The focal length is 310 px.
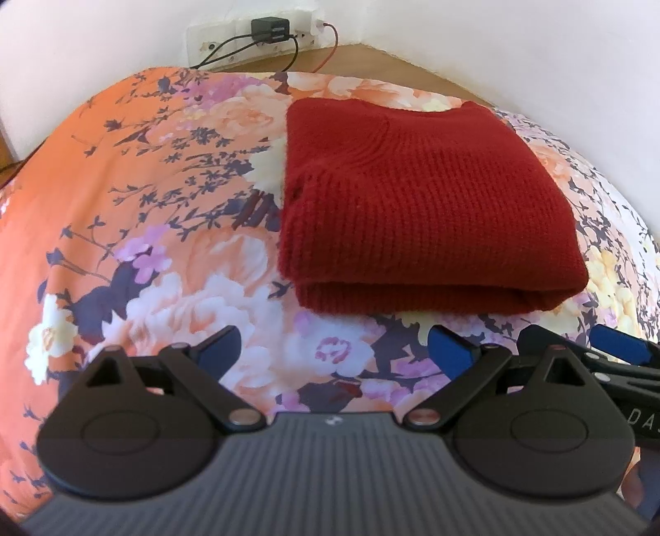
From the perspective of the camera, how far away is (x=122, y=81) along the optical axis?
30.8cm

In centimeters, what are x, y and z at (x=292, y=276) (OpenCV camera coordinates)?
(-2.0, 0.9, 14.3)

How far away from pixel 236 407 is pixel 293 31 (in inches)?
24.11

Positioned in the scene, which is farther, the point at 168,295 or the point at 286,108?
the point at 286,108

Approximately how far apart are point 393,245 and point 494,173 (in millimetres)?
88

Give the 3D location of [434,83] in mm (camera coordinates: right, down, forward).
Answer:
(189, -331, 500)

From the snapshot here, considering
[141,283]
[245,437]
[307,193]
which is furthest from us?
[141,283]

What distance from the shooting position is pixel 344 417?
60mm

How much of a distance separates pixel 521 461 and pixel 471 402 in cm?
2.5

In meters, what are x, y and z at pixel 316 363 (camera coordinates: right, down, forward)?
(-0.011, 0.064, 0.175)

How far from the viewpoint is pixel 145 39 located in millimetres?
307

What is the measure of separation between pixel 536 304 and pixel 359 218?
0.154m

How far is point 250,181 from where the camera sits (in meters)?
0.263

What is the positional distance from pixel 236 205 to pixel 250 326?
0.348 feet

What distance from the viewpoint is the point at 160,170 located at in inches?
10.40

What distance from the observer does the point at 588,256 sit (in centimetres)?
26.3

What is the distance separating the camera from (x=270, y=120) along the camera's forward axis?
1.083ft

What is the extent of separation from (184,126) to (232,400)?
1.142ft

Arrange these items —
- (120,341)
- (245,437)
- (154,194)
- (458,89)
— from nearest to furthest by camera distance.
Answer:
1. (245,437)
2. (120,341)
3. (154,194)
4. (458,89)

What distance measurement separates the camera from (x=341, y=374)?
0.172m

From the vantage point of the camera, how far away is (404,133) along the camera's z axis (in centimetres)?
19.8

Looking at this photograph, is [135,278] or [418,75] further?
[418,75]

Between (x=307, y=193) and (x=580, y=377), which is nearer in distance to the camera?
(x=580, y=377)
